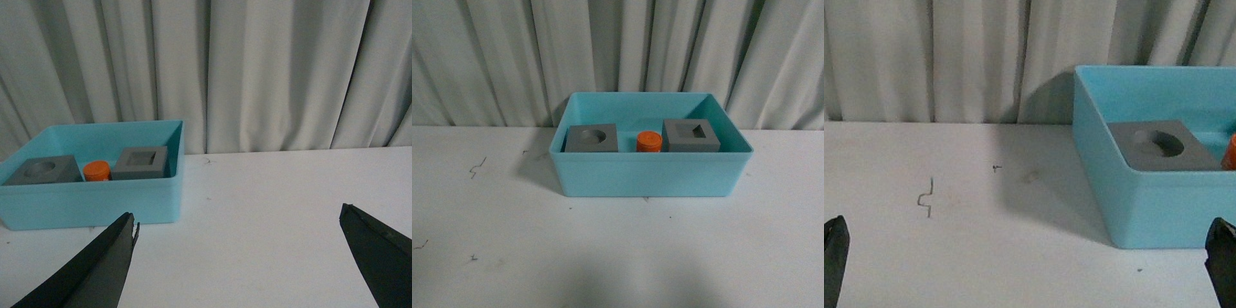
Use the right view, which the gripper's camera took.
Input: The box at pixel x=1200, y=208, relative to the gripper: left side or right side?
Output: Right.
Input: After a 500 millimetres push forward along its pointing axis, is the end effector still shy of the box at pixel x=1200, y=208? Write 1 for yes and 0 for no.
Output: 0
